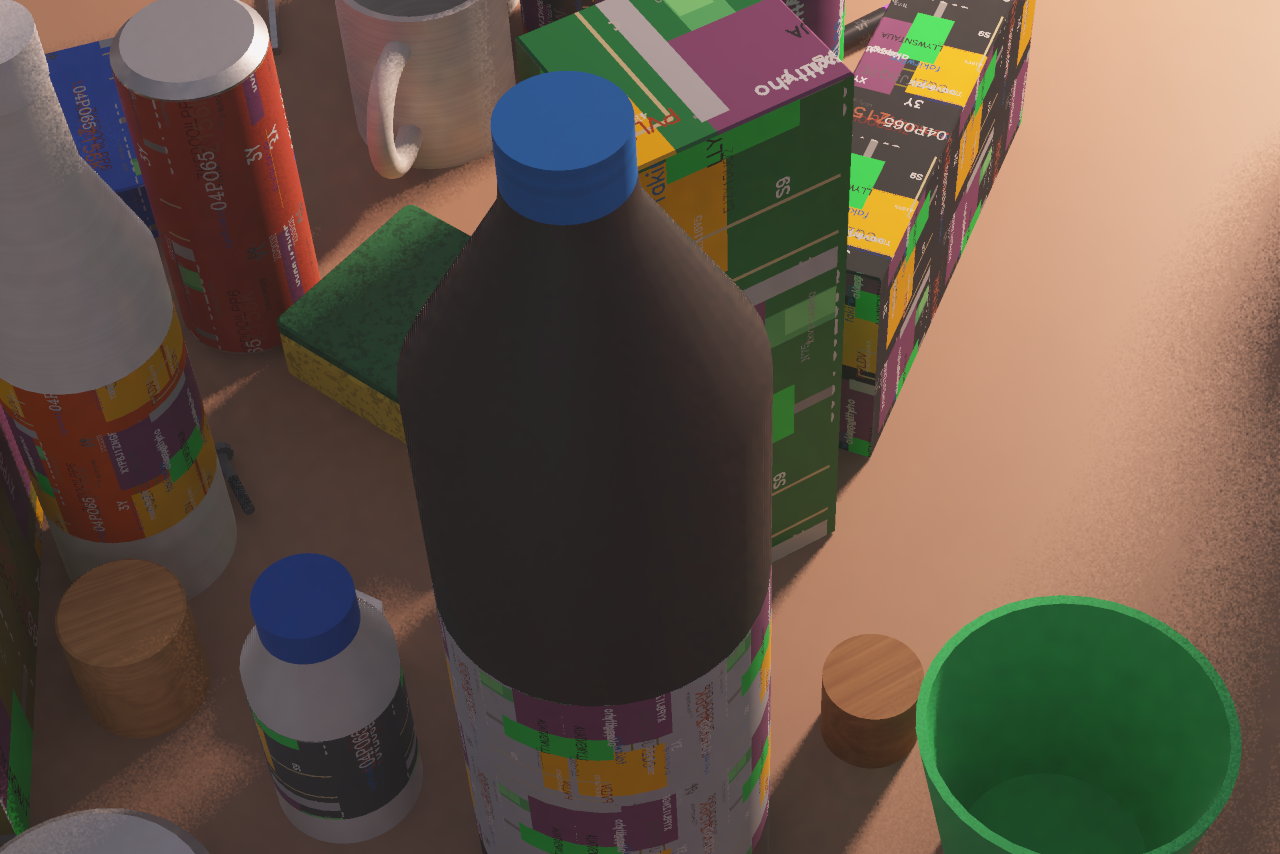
Operator: Pick the farther one: the bottle located at <596, 500> or the box located at <920, 180>.
Robot: The box
Operator: Is the can located at <217, 166> nearer to the point the photo was taken from than the spot at pixel <662, 131>? Yes or no?
Robot: No
Operator: Is the distance from the camera to the bolt located at <232, 476> smaller than the distance from the camera to the spot at pixel <698, 691>? Yes or no?
Robot: No
Operator: What's the distance to the spot at pixel <922, 840> from the camera position (cm)?
Robot: Approx. 72.3 centimetres
Operator: What distance is the spot at pixel <824, 106> from the camera at (cm)?
Robot: Approx. 64.0 centimetres
Operator: Camera distance of the spot at pixel <170, 368> (cm)?
Robot: Approx. 72.1 centimetres
Operator: Tell me if the spot at pixel <926, 851> is beyond 40 centimetres from the camera. Yes or no?
Robot: Yes
